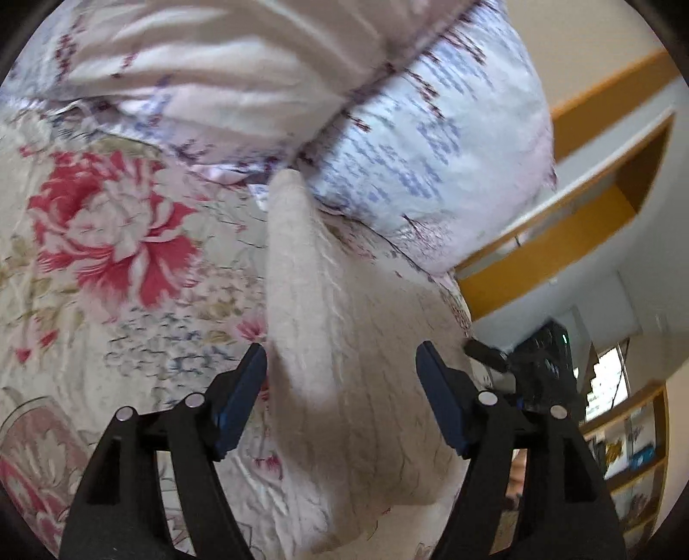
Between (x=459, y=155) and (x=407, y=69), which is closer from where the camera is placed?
(x=407, y=69)

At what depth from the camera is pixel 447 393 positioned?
0.269ft

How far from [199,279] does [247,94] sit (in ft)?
0.420

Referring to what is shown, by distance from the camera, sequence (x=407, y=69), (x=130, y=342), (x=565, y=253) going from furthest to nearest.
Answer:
1. (x=565, y=253)
2. (x=407, y=69)
3. (x=130, y=342)

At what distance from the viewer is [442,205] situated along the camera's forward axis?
328 millimetres

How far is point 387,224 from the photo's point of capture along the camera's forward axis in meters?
0.343

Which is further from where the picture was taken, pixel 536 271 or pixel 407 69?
pixel 536 271

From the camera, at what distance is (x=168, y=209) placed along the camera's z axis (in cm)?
13.5

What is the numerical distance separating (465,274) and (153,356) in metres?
1.822

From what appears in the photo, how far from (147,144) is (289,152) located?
12.3 centimetres

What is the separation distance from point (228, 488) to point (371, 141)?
0.300 m

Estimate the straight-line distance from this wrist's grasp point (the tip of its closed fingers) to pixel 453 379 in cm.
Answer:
6.0

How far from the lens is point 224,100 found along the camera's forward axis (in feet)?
0.439

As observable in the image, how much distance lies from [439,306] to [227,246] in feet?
1.280

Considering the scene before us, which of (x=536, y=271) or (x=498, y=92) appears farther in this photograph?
(x=536, y=271)

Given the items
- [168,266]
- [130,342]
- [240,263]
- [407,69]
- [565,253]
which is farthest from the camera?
[565,253]

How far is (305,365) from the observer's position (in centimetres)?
11.9

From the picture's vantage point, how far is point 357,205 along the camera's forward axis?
0.297 metres

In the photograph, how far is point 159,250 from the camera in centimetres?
12.1

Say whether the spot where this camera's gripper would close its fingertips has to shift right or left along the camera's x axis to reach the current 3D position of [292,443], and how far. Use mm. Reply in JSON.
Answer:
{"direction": "left", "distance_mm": 23}

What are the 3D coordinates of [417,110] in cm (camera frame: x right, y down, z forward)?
(7.9, -18.1, 23.0)

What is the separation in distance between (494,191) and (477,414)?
14.39 inches

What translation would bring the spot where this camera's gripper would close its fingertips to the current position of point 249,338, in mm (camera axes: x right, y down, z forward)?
(-53, -2, 13)

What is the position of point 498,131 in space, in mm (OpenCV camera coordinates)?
(202, -194, 259)

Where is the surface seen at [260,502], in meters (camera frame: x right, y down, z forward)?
(-0.040, 0.108, 0.091)

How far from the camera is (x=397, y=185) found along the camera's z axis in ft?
0.954

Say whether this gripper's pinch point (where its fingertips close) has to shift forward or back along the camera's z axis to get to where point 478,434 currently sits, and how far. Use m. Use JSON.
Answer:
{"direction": "back", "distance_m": 0.067}
